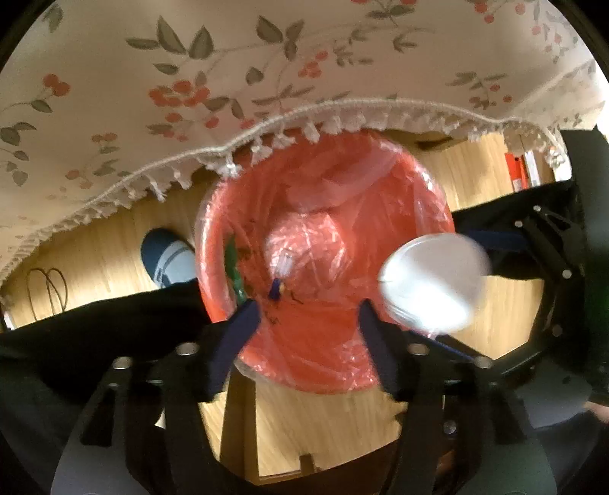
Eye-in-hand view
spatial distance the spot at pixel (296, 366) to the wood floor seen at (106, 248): 52.8 centimeters
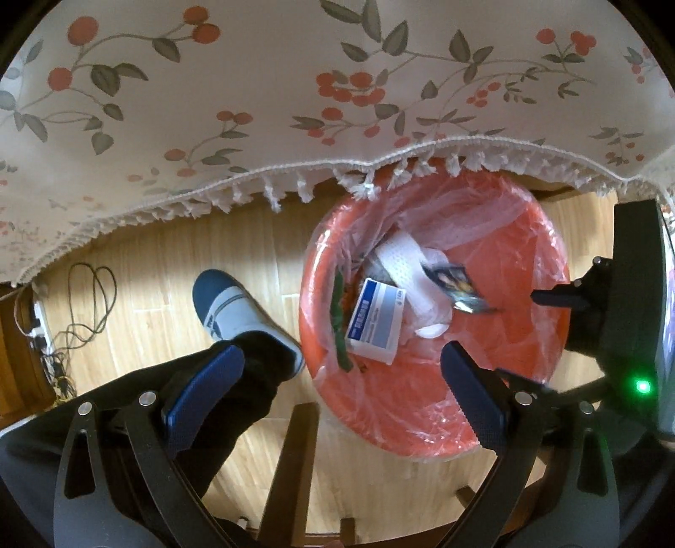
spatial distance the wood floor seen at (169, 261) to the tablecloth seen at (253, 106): 53.7 centimeters
